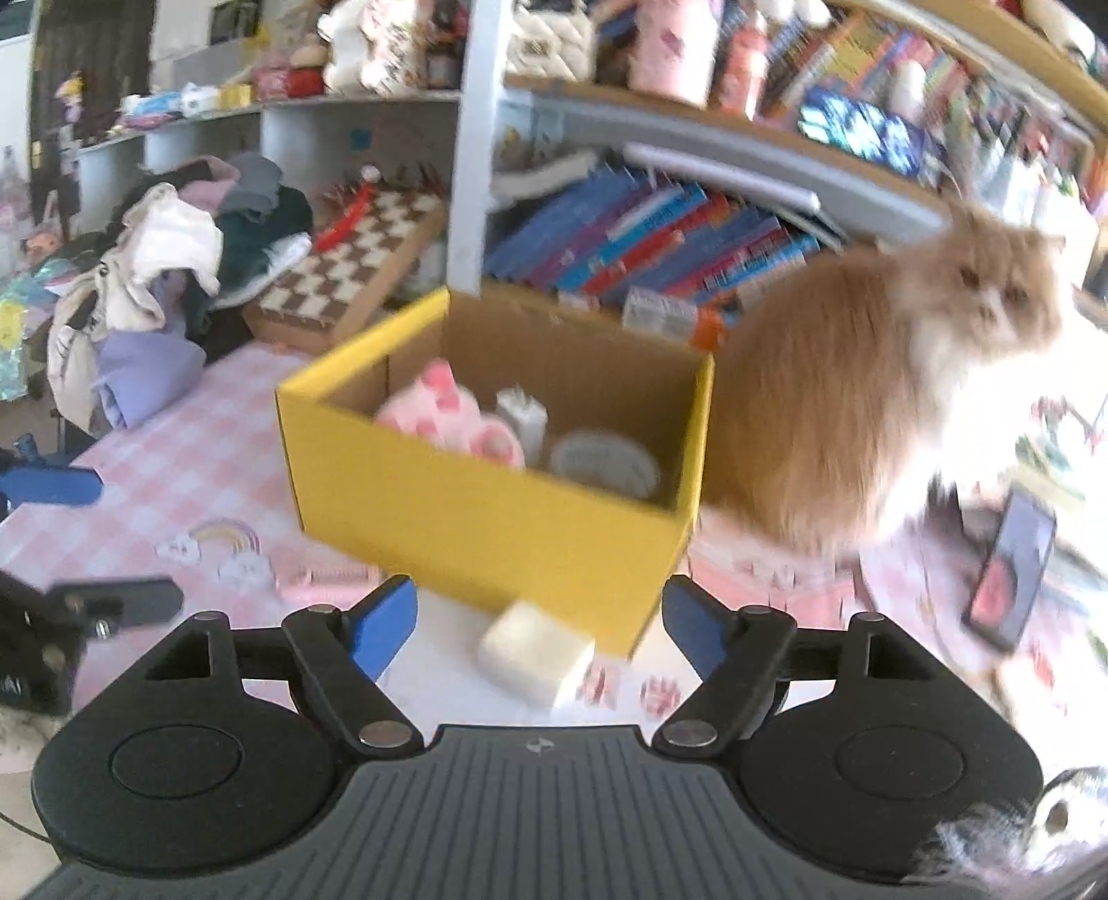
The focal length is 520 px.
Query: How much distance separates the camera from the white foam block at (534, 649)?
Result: approx. 0.265 metres
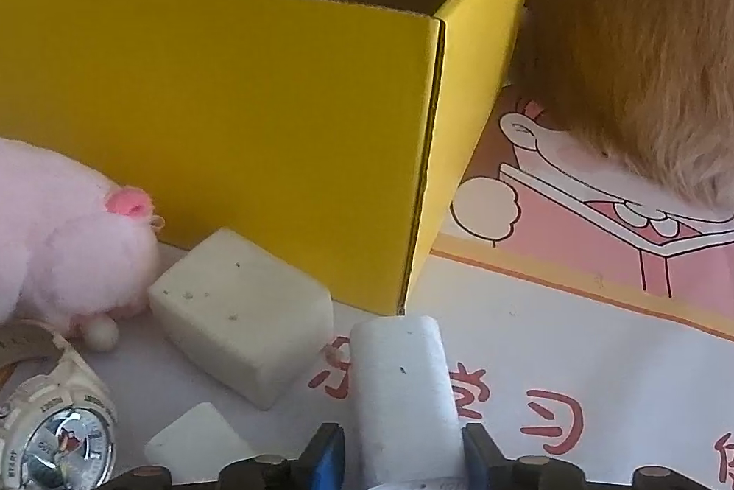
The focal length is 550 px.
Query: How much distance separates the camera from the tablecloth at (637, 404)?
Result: approx. 0.195 metres
